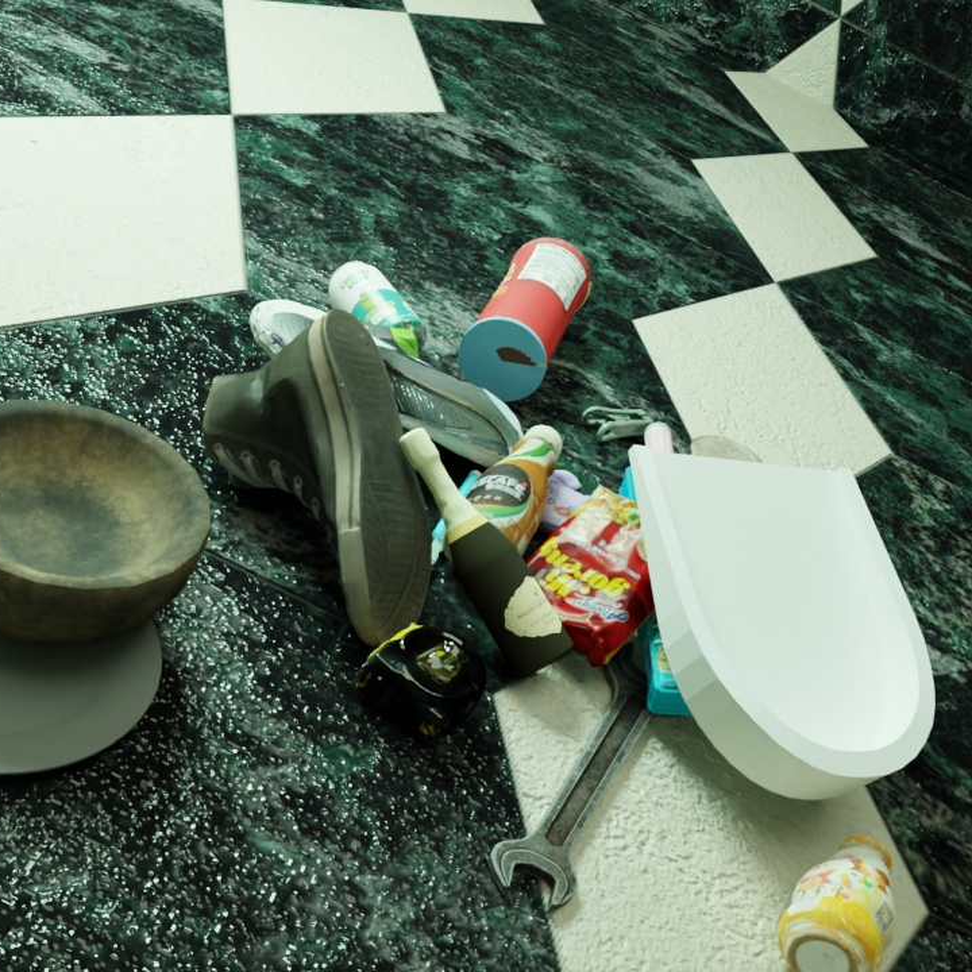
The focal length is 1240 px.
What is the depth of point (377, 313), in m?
1.079
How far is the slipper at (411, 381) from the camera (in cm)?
99.8
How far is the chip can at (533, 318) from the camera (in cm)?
119.6
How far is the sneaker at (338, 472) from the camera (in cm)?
85.4
